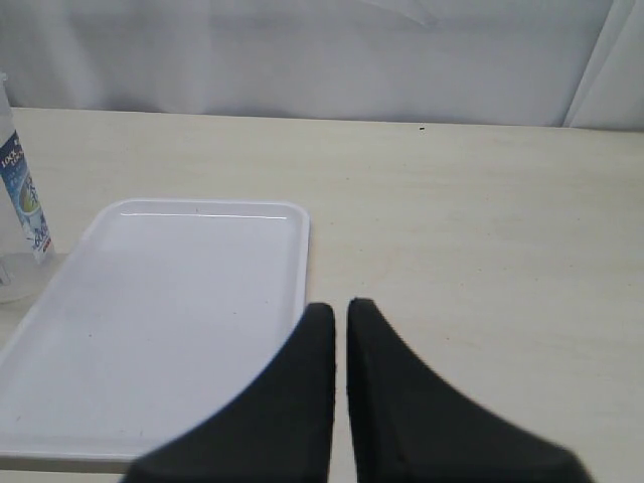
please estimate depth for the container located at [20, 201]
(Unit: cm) I'd say 37.3 centimetres.
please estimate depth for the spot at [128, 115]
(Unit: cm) I'd say 70.3 centimetres.
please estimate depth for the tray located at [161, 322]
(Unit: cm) I'd say 37.6 centimetres.
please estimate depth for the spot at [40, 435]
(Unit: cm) I'd say 29.9 centimetres.
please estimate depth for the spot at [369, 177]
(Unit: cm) I'd say 56.5 centimetres.
